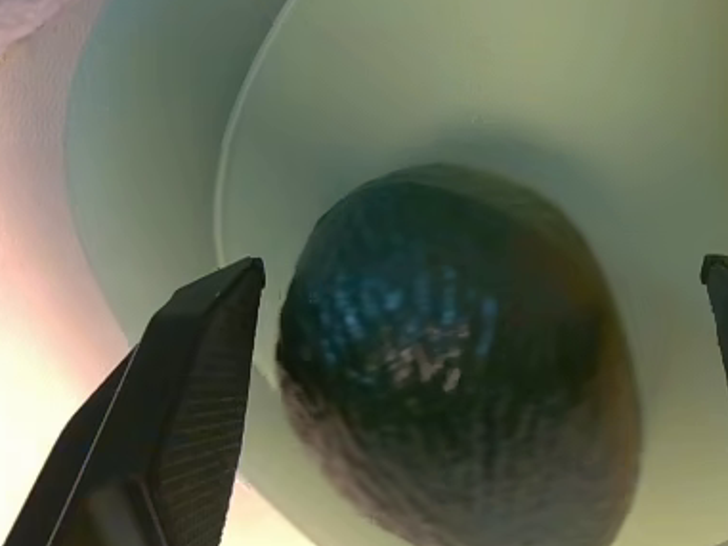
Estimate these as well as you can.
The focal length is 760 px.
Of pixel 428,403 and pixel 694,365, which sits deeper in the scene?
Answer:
Pixel 694,365.
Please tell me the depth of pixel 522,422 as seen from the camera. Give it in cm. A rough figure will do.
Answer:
About 11 centimetres.
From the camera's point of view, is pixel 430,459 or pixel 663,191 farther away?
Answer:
Pixel 663,191.
